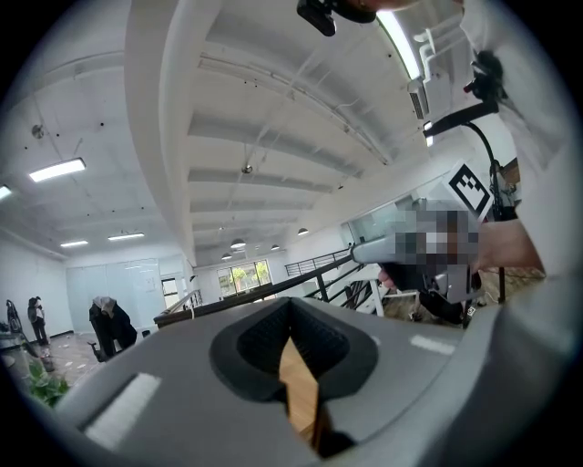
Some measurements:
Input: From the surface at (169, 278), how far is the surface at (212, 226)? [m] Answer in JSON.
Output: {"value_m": 2.45}
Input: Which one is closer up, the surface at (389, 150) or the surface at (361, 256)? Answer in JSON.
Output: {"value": "surface at (361, 256)"}
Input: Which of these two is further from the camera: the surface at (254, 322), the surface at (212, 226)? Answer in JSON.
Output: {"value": "surface at (212, 226)"}
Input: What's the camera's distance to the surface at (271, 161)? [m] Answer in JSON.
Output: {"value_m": 3.01}
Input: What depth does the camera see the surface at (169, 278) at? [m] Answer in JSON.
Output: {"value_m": 3.73}
